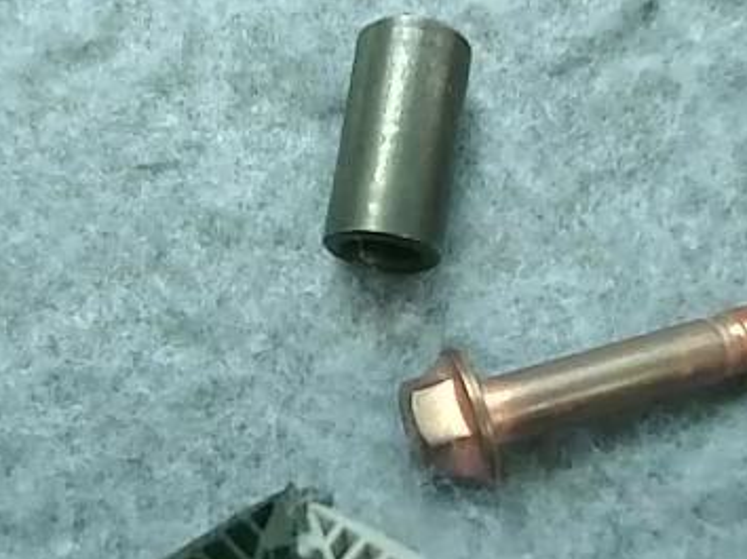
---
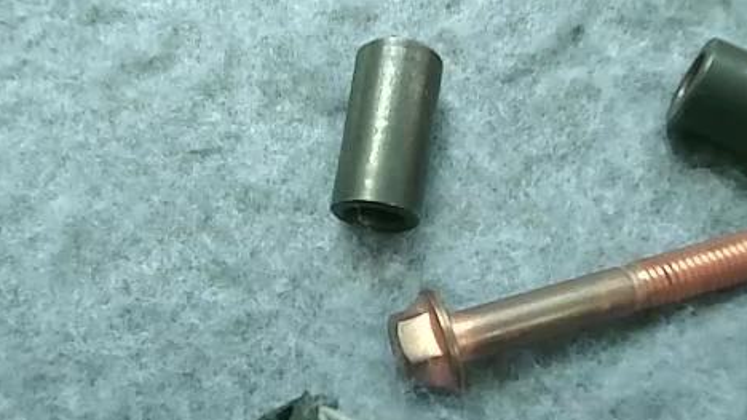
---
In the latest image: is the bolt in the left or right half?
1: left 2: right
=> 2
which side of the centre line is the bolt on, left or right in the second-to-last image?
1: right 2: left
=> 1
